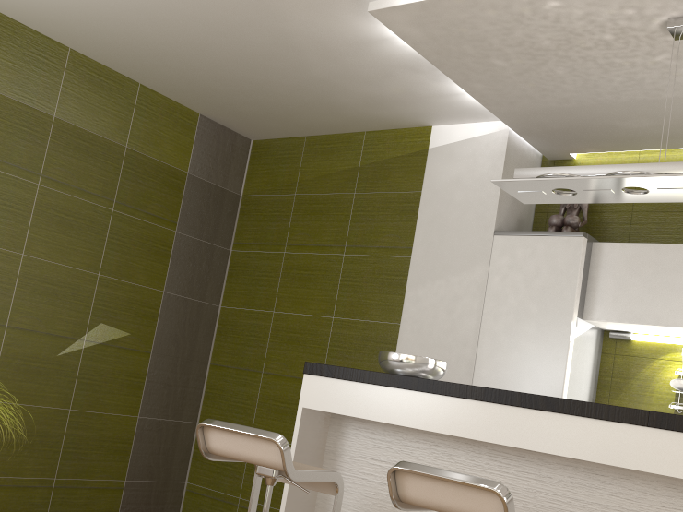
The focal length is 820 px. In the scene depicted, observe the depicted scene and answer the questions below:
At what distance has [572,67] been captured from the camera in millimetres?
3782

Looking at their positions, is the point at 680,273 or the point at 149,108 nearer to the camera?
the point at 680,273

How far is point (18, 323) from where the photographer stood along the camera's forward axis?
15.3 feet

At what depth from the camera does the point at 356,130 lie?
546 cm

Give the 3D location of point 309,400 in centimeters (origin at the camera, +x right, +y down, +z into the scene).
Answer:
(-14, 62, 348)

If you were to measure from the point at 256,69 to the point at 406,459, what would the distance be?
2457 millimetres

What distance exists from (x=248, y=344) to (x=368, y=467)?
2.32m

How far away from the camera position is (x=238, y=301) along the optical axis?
5.79 metres

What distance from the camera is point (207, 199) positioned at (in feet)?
18.9

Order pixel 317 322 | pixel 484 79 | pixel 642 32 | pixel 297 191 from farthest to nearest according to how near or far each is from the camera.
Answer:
1. pixel 297 191
2. pixel 317 322
3. pixel 484 79
4. pixel 642 32

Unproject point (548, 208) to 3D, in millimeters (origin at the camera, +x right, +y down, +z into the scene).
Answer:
(1275, -294, 5023)

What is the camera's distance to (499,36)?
142 inches

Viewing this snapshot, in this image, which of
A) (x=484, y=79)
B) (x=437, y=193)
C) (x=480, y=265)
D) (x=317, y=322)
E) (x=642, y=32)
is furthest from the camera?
(x=317, y=322)

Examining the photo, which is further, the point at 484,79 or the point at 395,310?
the point at 395,310

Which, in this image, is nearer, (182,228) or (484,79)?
(484,79)

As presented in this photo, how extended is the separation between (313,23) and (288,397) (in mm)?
2432

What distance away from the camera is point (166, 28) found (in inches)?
172

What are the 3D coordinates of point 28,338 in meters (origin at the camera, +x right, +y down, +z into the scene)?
(-1.80, 0.47, 4.71)

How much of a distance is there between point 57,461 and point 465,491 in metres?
3.37

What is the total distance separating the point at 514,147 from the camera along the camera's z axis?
15.9 feet

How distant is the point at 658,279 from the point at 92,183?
10.9 ft

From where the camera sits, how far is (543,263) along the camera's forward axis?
445 cm

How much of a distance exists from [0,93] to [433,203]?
8.33ft
